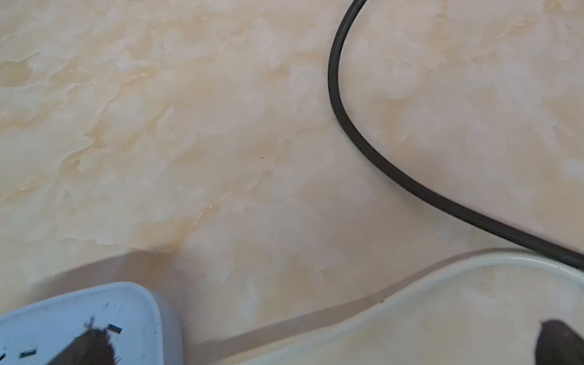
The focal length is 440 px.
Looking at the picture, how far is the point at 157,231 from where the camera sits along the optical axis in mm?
277

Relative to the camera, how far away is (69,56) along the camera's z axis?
355mm

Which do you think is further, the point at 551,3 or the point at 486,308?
the point at 551,3

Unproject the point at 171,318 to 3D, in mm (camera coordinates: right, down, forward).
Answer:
(-58, 60, 234)

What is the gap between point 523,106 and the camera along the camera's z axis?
0.879 feet

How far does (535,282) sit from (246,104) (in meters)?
0.20

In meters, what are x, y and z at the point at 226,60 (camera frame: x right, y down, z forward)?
(-0.049, -0.088, 0.327)

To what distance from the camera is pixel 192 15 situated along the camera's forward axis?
355 mm

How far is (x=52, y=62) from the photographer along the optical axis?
355 millimetres

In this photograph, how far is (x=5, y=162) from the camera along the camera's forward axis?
31.8 cm

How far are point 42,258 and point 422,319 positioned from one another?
0.22 meters

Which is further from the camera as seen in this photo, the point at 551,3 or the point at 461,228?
the point at 551,3

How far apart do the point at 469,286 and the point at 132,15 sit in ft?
1.05

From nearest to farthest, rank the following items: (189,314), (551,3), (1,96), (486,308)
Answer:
(486,308), (189,314), (551,3), (1,96)

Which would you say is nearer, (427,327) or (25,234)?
(427,327)

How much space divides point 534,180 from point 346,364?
0.14 meters

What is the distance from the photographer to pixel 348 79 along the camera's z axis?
0.984ft

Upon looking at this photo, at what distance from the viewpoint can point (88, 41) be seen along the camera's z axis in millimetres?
359

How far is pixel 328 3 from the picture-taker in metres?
0.34

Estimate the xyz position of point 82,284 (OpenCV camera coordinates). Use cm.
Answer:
(-11.7, 5.1, 27.1)

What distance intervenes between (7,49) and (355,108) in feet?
0.97

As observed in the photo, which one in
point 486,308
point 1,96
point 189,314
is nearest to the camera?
point 486,308

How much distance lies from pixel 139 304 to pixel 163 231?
5.6 centimetres
